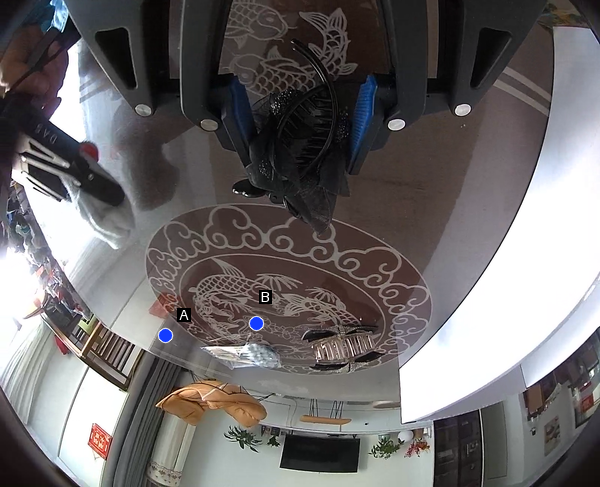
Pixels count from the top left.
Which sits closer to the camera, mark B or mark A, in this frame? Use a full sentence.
Between mark B and mark A, the one closer to the camera is mark B.
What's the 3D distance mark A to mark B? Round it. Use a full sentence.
The vector from mark A to mark B has a length of 26 cm.
